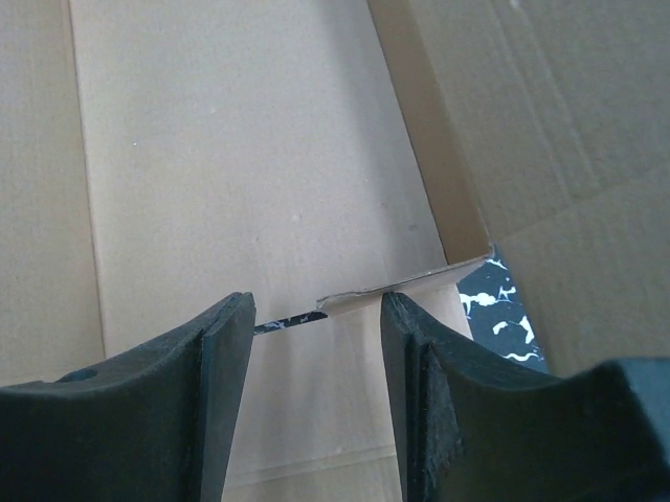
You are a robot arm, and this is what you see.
Operator: For this image, determine the depth of the point at (410,480). In millimeters, please. Answer in a sentence.
Robot: The point at (410,480) has a depth from the camera of 105 millimetres.
Operator: How far away from the viewer does the point at (160,210) sit? In millimeters, please. Answer in a sentence.
Robot: Along the camera's viewing axis, the point at (160,210) is 230 millimetres out.
Operator: depth of the point at (364,264)
In millimeters, please. Answer in a sentence.
Robot: The point at (364,264) sits 224 millimetres from the camera.
